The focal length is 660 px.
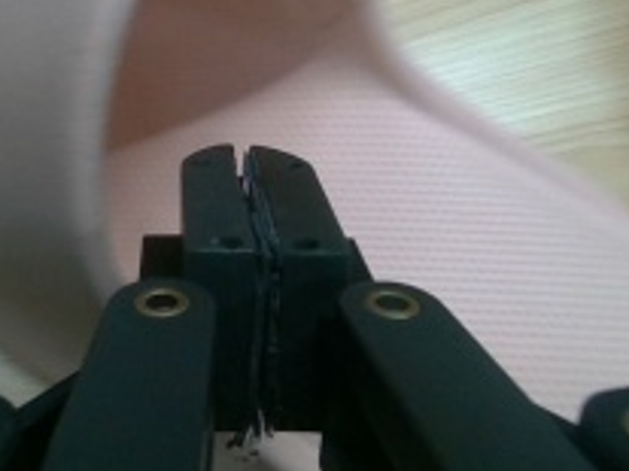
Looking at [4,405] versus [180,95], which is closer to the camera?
[4,405]

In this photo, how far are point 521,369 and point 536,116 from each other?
6.9 centimetres

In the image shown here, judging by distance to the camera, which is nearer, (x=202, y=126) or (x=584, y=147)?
(x=202, y=126)

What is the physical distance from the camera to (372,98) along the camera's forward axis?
0.560 feet

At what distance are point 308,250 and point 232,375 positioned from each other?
0.019 meters

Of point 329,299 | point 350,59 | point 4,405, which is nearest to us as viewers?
point 4,405

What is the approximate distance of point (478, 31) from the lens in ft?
0.615

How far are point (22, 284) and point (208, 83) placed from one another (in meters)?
0.077

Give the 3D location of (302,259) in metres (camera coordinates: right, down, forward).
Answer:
(-0.002, 0.003, 0.084)

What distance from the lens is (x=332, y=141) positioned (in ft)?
0.539

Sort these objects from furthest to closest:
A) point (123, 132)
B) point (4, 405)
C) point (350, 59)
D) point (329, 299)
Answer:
point (350, 59)
point (123, 132)
point (329, 299)
point (4, 405)

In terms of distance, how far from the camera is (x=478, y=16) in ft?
0.621

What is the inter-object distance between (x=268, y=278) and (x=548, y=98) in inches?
5.01

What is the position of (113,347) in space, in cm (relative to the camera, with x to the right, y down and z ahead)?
(-2.1, 1.2, 6.7)

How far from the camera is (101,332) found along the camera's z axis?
0.226ft

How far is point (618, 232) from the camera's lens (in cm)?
17.7

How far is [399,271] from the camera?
15.4 centimetres

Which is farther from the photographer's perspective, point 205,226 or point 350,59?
point 350,59

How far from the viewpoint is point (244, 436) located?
0.089 m

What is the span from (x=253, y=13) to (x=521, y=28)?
0.077 m

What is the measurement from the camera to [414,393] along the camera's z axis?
0.065 metres

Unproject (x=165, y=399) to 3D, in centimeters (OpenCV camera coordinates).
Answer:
(-1.4, 1.5, 6.1)

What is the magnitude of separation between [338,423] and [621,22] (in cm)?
16.6
